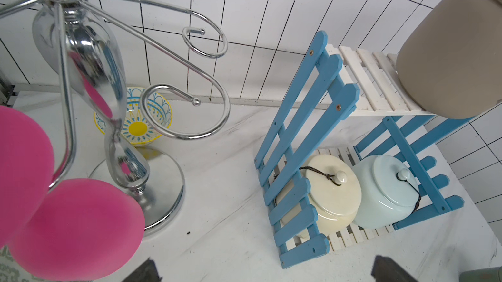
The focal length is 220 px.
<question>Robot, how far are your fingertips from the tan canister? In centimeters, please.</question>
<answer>Approximately 25.9 cm.</answer>
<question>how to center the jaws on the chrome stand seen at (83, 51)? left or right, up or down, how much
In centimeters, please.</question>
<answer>12.6 cm left, 7.4 cm up.</answer>
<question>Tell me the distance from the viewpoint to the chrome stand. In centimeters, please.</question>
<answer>Approximately 15.2 cm.</answer>
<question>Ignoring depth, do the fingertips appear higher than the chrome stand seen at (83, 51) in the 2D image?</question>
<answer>No.</answer>
